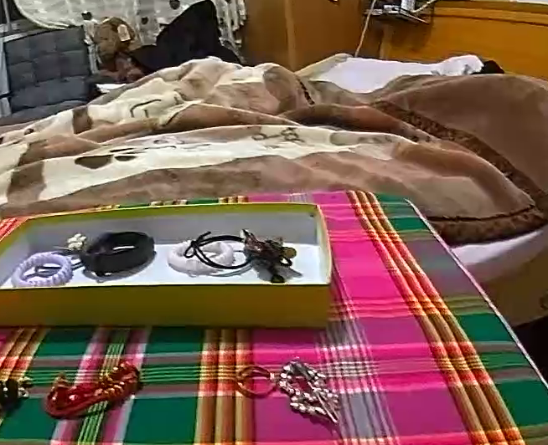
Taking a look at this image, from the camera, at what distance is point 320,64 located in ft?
6.924

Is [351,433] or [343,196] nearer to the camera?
[351,433]

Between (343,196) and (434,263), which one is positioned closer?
(434,263)

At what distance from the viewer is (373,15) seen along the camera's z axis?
2056 mm

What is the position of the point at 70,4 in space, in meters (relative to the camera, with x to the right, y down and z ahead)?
(-0.990, -1.232, 2.455)

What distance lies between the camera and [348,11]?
2.107m

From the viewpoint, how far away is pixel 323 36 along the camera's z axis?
2.124 meters

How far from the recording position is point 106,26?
8.124 feet

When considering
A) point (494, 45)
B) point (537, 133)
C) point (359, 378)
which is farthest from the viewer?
point (494, 45)

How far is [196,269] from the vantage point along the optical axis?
1.321 feet

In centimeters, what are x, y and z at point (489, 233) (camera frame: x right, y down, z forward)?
(33.2, 0.0, 74.9)

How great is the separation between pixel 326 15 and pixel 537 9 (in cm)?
98.3

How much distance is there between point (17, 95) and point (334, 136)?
201.8 cm

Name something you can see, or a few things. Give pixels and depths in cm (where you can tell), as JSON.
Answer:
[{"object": "red bead bracelet", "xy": [91, 391]}, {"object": "yellow tray", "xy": [139, 309], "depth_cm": 33.2}]

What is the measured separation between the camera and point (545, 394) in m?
0.267

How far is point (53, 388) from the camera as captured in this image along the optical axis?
26.3 centimetres

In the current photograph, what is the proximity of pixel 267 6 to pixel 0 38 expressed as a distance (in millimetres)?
1429

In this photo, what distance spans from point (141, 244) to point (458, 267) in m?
0.269
